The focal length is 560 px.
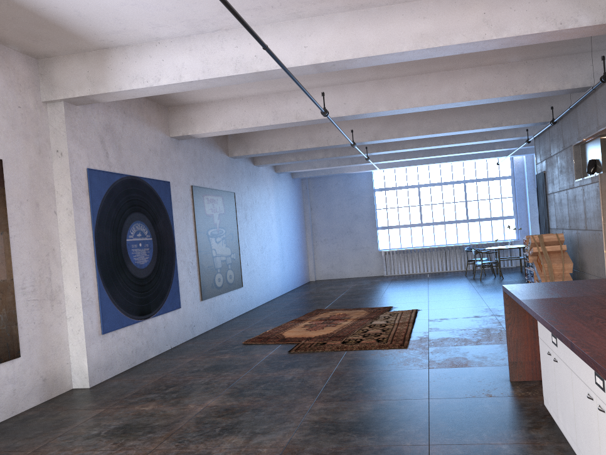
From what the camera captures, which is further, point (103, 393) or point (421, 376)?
point (103, 393)

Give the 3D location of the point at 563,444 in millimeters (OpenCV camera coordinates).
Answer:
(1840, 1532, 3796)

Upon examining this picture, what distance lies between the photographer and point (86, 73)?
21.9 ft

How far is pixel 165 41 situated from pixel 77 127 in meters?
1.63

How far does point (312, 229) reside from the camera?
19.5 metres

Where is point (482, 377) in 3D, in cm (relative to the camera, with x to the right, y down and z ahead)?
(186, 155, 563)

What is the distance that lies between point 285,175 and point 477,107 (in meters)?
7.25

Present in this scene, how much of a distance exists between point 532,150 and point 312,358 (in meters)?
12.0

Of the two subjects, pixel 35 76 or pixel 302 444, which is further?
pixel 35 76

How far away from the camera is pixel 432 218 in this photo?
1866 cm

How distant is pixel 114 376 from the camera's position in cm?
729

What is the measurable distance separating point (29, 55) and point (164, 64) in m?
1.61

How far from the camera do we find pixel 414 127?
1145cm

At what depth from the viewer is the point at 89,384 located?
682 cm

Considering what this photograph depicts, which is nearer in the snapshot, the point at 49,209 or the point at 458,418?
the point at 458,418

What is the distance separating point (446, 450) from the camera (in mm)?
3896

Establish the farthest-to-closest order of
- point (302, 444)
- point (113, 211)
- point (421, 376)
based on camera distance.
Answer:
point (113, 211)
point (421, 376)
point (302, 444)

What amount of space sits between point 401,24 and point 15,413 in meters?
5.75

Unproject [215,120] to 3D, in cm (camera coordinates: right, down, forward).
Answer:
(-145, -177, 940)

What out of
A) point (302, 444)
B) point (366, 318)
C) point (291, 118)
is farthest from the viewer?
point (366, 318)

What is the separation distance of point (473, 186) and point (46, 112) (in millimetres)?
14456

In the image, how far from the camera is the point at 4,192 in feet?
19.9

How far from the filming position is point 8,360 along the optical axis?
19.3 feet
